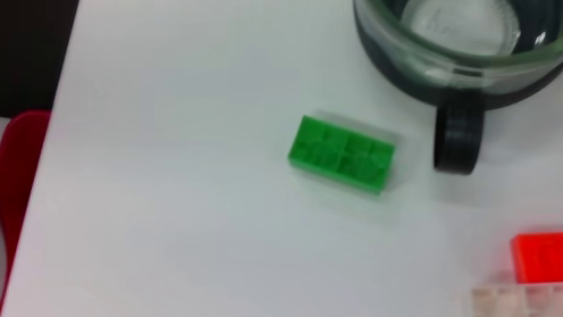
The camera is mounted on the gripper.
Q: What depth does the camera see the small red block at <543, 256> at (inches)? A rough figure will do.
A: I'd say 8in.
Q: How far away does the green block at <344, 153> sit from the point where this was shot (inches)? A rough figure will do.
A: 9in from the camera.
